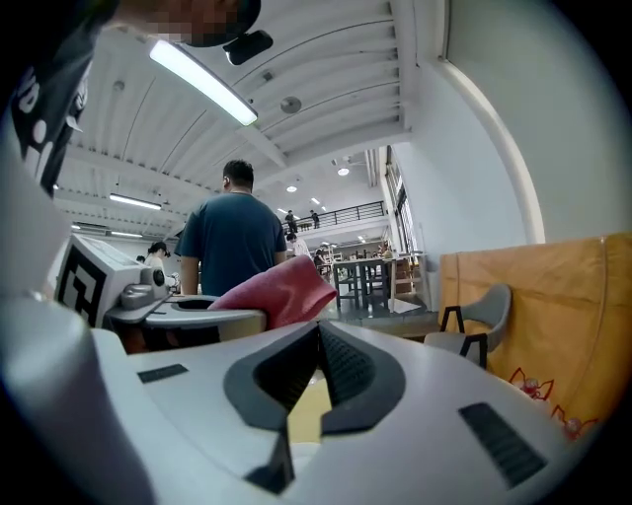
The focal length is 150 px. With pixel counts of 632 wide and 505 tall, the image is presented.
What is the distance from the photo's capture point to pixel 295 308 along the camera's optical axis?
0.142m

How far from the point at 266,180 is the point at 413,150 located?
8.181 ft

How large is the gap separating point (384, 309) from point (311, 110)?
295.9 centimetres

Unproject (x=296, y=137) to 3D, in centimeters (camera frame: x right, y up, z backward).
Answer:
(-32.5, 165.7, -194.5)

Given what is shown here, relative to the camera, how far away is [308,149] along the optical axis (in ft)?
7.014

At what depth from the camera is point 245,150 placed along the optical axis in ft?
6.571

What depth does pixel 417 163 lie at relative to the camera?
1770 millimetres

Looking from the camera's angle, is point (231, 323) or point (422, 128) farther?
point (422, 128)

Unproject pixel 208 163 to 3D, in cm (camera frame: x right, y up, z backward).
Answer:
(-192.5, 146.4, -205.3)

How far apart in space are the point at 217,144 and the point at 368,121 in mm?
2289

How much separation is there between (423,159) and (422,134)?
1.080 ft

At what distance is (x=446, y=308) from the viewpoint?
863mm

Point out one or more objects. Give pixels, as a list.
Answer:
- yellow tabletop shows (310, 413)

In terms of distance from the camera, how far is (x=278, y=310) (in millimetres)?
137

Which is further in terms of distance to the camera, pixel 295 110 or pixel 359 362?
pixel 295 110

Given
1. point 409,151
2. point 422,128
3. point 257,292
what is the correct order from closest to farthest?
point 257,292, point 422,128, point 409,151

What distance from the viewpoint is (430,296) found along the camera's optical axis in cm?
160.8

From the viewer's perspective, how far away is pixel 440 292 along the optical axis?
1.370m
